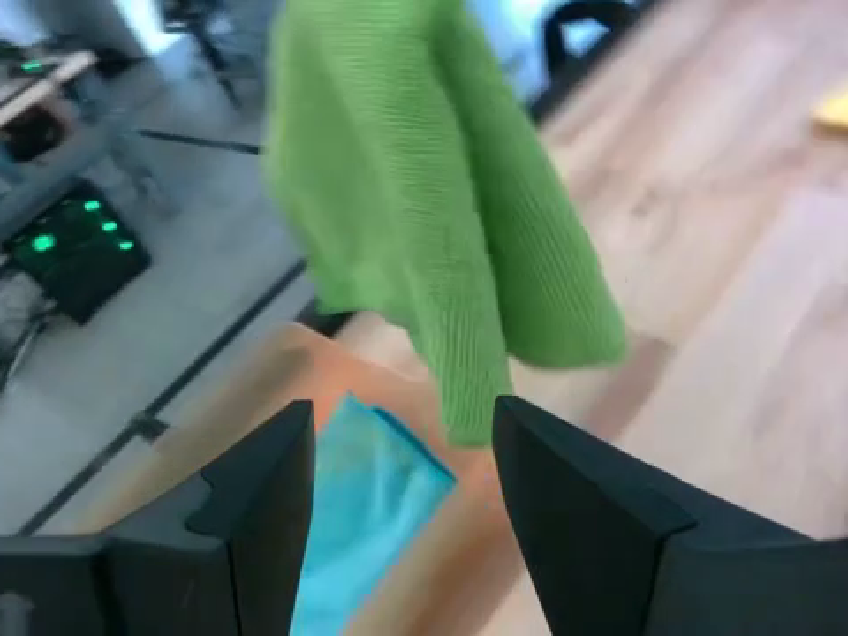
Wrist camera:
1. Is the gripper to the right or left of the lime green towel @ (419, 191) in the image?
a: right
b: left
b: left
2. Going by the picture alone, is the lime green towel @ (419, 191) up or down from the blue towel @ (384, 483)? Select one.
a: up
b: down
a: up
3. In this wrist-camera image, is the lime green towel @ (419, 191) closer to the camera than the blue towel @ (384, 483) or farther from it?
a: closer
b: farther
a: closer
